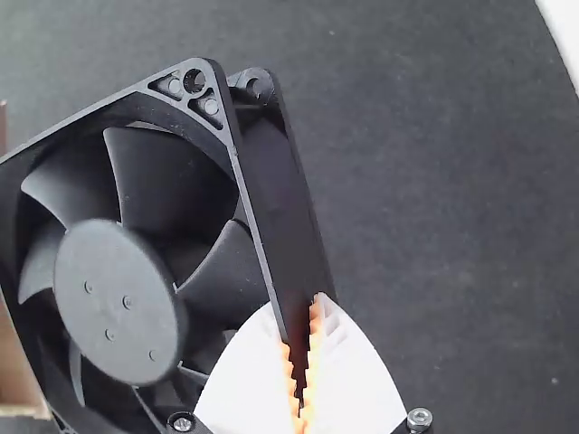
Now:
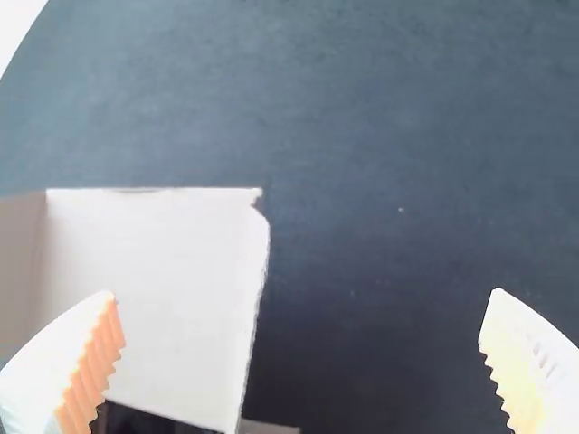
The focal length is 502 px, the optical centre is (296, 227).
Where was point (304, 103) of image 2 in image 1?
[61, 58]
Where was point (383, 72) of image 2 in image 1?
[105, 14]
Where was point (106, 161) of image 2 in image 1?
out of view
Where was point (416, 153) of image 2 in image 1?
[129, 51]
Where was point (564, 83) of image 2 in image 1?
out of view
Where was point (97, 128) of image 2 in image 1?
out of view
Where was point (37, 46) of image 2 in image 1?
out of view
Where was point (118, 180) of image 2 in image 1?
out of view
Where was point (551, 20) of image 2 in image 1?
out of view
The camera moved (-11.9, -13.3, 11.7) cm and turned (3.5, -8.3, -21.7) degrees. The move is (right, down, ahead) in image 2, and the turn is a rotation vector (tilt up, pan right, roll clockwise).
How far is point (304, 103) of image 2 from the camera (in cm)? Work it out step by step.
Match in image 1: (61, 58)
Lens distortion: too large to triangulate
Estimated depth ≈ 40.5 cm
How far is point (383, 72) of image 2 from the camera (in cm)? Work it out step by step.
Match in image 1: (105, 14)
Lens distortion: too large to triangulate
Estimated depth ≈ 39.7 cm
